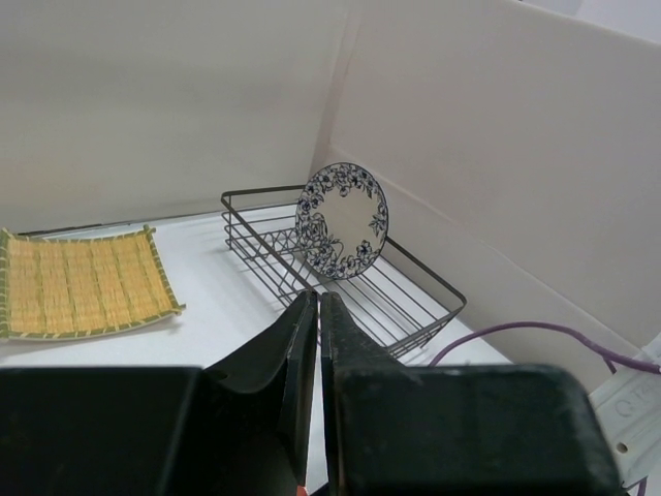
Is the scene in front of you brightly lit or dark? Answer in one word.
Bright
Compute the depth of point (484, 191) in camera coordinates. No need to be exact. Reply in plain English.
Estimated at 780 mm.
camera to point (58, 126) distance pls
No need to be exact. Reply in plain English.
The depth is 592 mm.
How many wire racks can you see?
There is one wire rack.
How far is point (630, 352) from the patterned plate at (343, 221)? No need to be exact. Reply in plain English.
~541 mm
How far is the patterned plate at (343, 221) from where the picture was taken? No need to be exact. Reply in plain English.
It's about 751 mm away.
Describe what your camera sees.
A dark wire rack sits on a white surface near the corner of two pale walls, with a round plate with a dark floral pattern standing in it. A yellow woven mat with green edging lies to the left, and a purple cable runs across the right side. Two black gripper fingers fill much of the bottom of the view.
